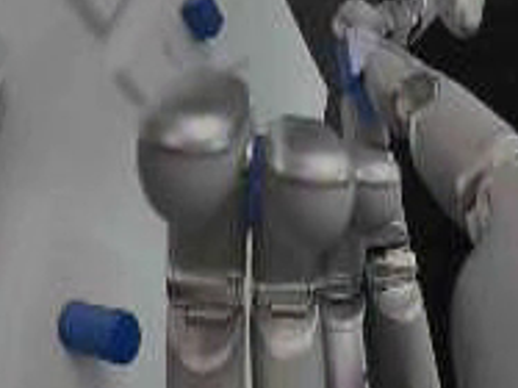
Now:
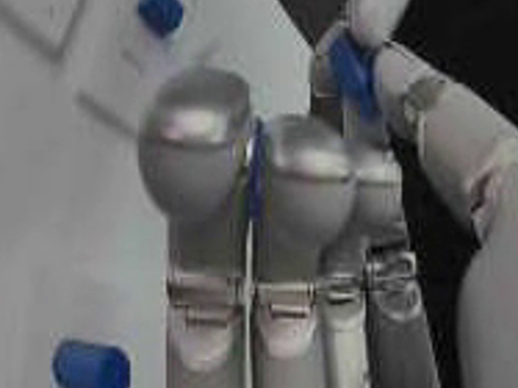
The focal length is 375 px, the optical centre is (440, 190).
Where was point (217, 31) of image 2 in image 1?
[248, 50]
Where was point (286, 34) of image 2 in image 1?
[305, 65]
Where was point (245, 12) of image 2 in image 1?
[272, 38]
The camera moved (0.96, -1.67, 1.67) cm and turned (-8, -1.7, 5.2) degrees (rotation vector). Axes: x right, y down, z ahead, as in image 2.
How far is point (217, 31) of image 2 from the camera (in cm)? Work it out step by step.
Match in image 1: (248, 50)
Lens distortion: too large to triangulate
Estimated depth ≈ 22.6 cm
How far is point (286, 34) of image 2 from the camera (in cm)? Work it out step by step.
Match in image 1: (305, 65)
Lens distortion: too large to triangulate
Estimated depth ≈ 31.8 cm
